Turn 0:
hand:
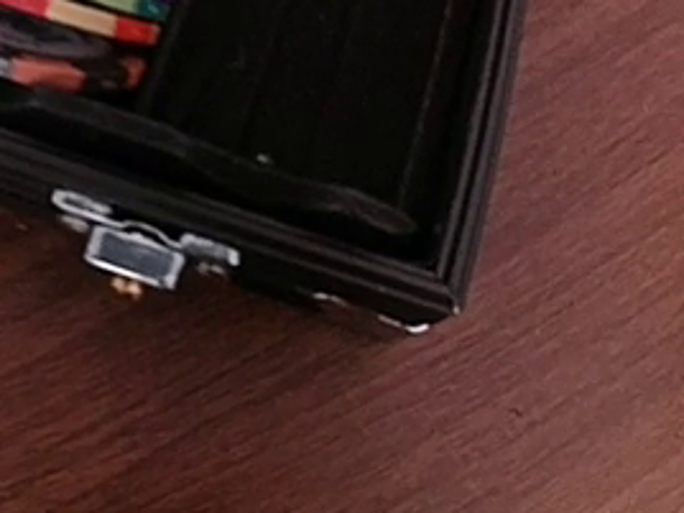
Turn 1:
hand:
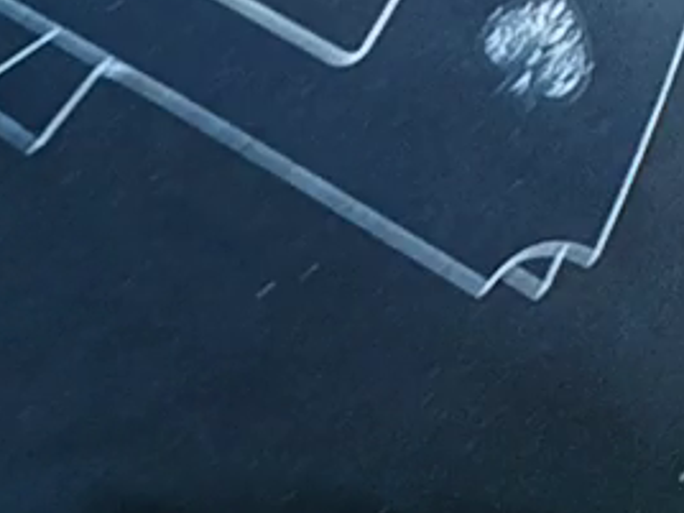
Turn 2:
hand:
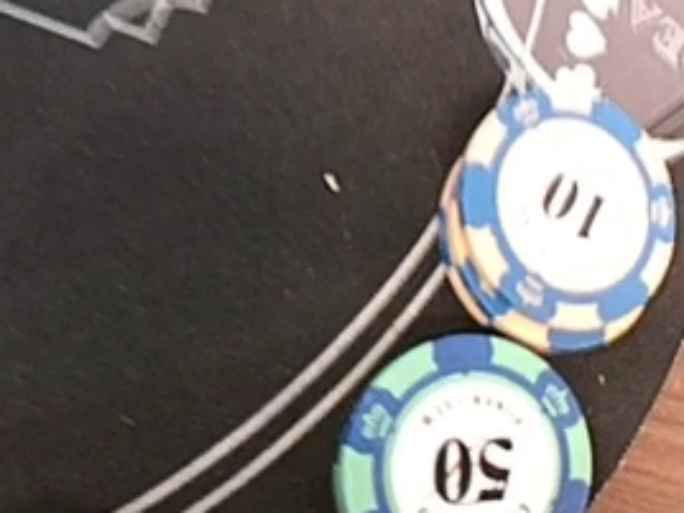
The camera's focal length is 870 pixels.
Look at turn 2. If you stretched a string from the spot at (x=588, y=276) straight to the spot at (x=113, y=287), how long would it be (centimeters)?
7.5
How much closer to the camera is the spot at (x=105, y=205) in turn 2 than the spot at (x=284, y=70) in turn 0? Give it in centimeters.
2.2
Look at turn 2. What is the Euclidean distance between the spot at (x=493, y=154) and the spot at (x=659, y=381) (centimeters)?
5.1
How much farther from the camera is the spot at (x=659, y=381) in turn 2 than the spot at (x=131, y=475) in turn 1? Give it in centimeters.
2.7
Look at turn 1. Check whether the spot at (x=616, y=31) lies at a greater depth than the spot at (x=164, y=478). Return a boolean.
true
